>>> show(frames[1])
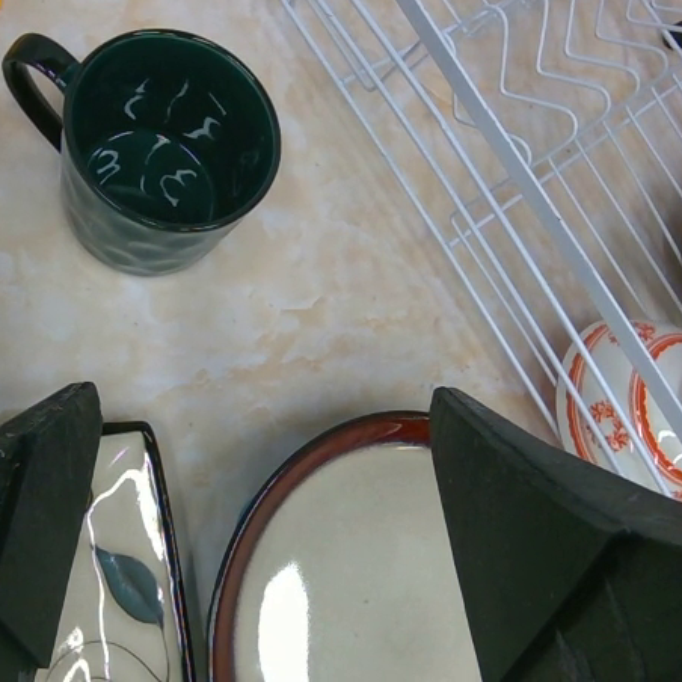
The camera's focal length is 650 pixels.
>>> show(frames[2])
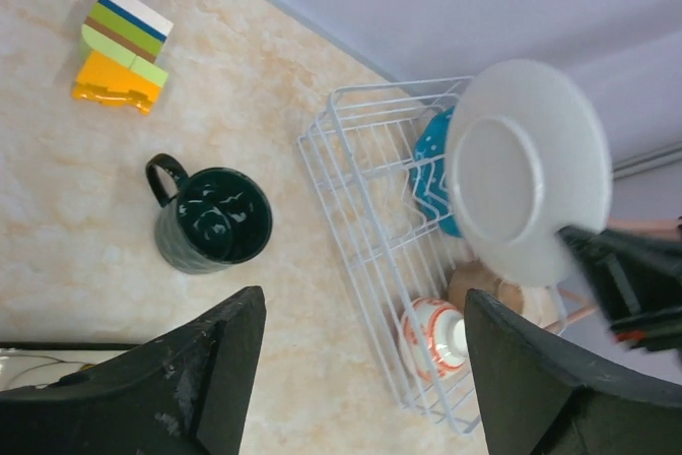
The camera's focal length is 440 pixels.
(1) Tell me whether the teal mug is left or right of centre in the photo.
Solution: left
